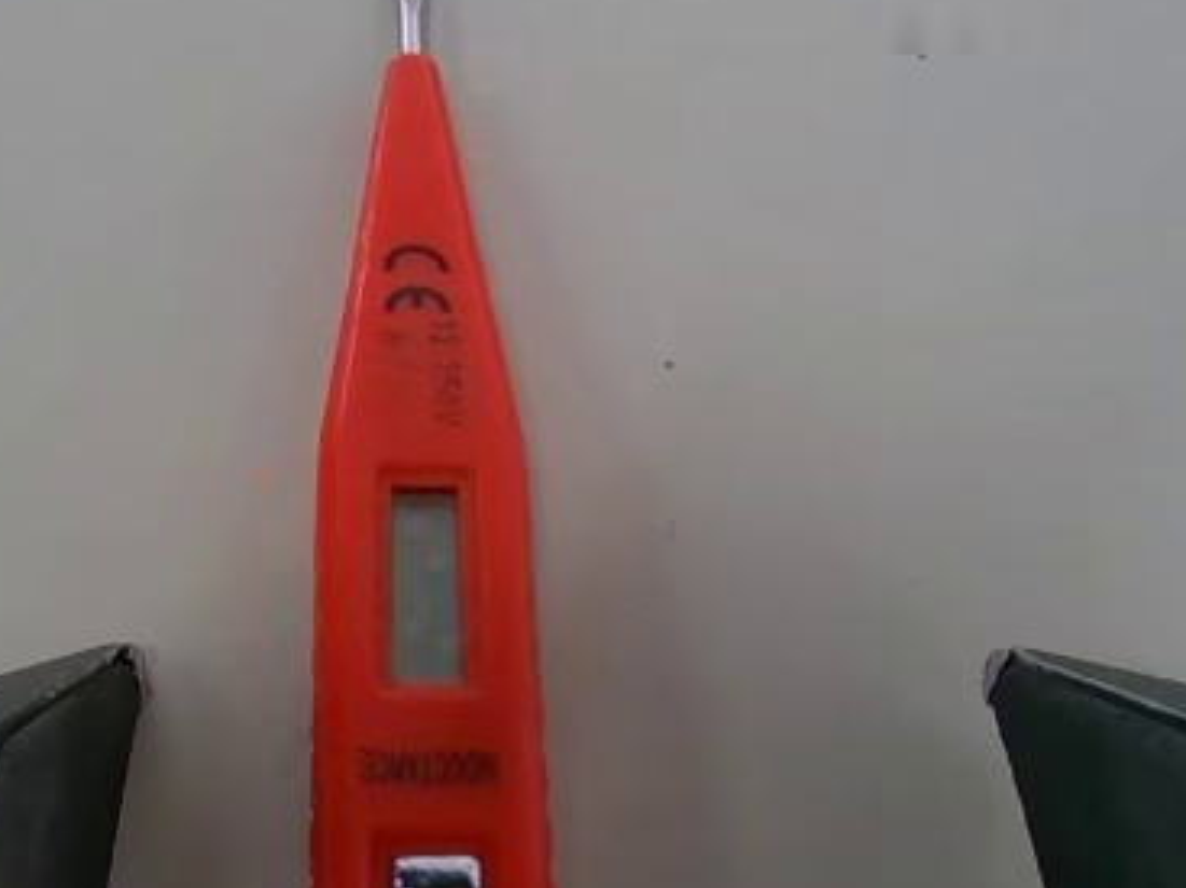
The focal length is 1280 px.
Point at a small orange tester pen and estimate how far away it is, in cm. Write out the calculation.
Position in the image: (428, 721)
Edge pixels: (315, 592), (534, 592)
Span in the image = 534 − 315 = 219 px
Actual span ≈ 1.7 cm
Distance from the camera = focal length × actual span ÷ span in the image = 1280 × 1.7 ÷ 219 = 9.9 cm
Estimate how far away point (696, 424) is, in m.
0.118
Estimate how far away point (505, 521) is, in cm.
10.1
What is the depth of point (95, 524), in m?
0.109
